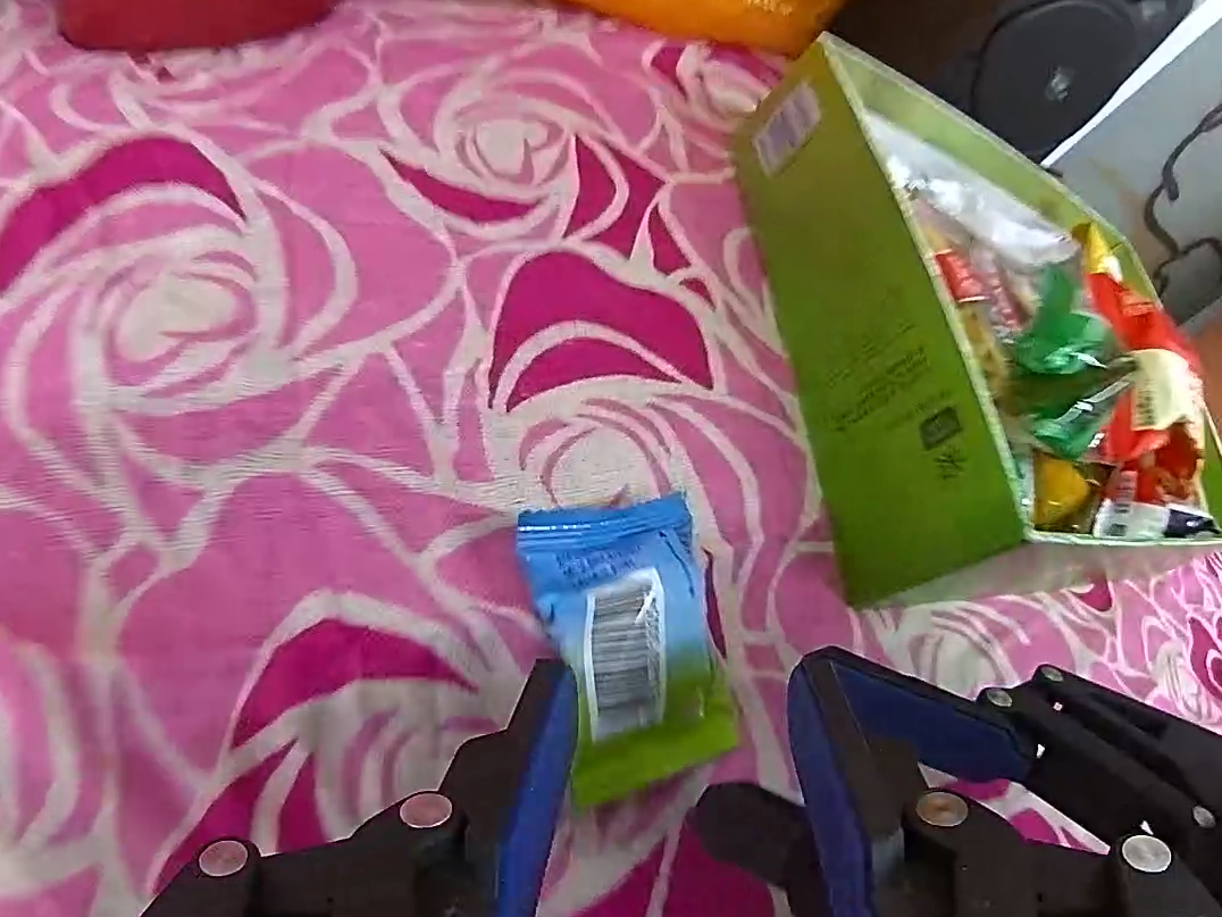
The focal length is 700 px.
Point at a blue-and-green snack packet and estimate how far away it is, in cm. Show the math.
Location: (614, 577)
Endpoints: (599, 508), (660, 778)
Size in pixels = √((660 - 599)² + (778 - 508)²) = 277 px
Physical size ≈ 6.4 cm
Depth = focal length × physical size / size in pixels = 700 × 6.4 / 277 = 16.2 cm
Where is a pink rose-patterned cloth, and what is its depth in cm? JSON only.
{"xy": [180, 382], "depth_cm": 12.8}
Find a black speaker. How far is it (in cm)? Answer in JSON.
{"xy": [1019, 2], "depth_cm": 25.5}
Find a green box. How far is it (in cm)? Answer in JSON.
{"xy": [905, 433], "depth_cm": 19.6}
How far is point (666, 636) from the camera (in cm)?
15.3
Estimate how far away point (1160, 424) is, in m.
0.224
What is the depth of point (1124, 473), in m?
0.263
